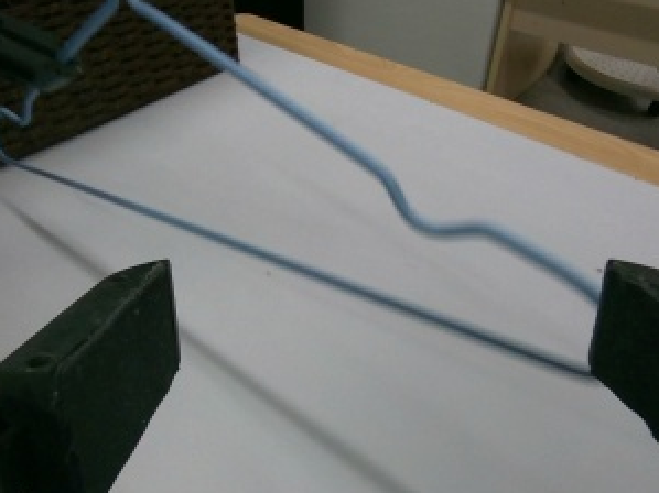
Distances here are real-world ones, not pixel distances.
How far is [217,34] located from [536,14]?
44.16 inches

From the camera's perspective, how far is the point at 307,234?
13.62 inches

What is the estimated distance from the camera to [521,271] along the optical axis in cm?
31.5

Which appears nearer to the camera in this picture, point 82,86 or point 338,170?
point 338,170

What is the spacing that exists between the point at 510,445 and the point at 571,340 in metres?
0.08

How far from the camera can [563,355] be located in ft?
0.88

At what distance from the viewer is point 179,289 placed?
1.021 ft

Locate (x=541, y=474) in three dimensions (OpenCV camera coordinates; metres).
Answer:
(0.100, 0.108, 0.221)

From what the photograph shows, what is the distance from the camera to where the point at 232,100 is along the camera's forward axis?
1.612 ft

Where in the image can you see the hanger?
[342,144]

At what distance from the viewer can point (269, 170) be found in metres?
0.40

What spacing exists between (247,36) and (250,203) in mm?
369

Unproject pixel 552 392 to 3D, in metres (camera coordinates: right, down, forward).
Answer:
(0.119, 0.078, 0.251)

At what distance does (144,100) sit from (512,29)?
4.056ft

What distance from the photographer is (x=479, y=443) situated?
0.765 ft

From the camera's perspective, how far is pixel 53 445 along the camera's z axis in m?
0.06

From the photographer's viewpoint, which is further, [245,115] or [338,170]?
[245,115]

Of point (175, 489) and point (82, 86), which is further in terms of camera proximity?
point (82, 86)
